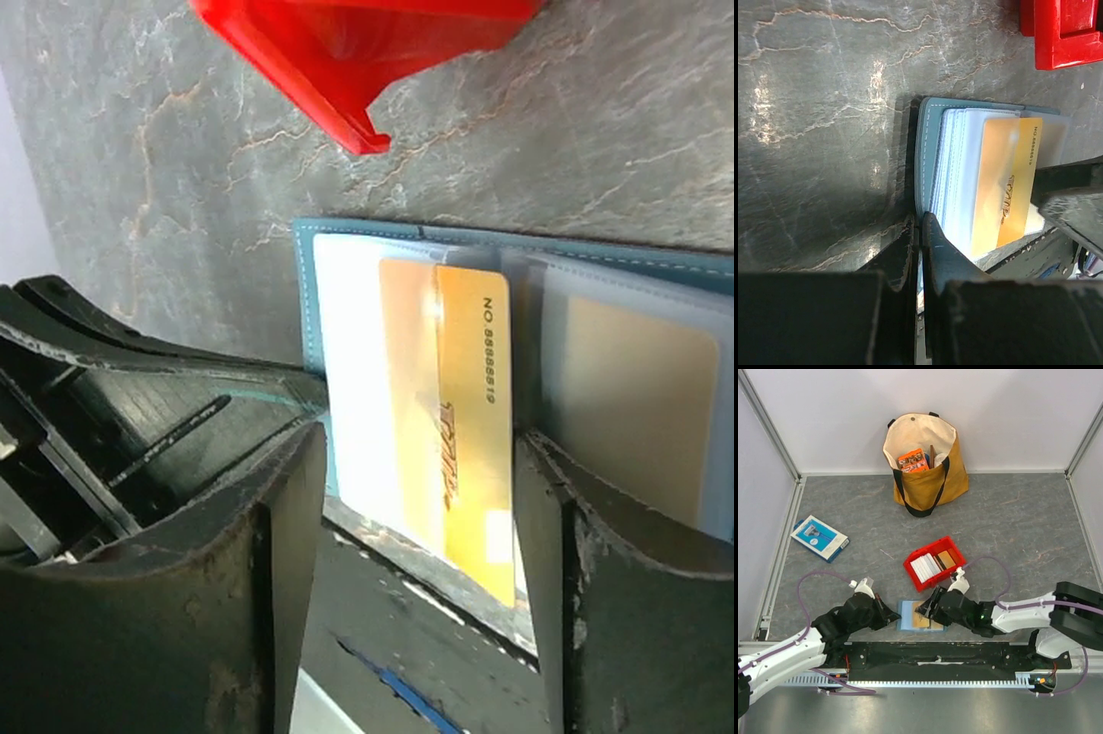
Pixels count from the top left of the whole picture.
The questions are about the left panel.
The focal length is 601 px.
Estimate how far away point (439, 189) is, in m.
0.16
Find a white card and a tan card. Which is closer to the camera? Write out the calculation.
White card: pixel (346, 368), depth ≈ 19.2 cm
Tan card: pixel (627, 398), depth ≈ 12.4 cm
Comparison: 12.4 < 19.2
Answer: tan card
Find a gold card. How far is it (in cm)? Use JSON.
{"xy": [467, 398], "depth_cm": 15.0}
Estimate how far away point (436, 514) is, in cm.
17.4
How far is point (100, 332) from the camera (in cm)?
21.6
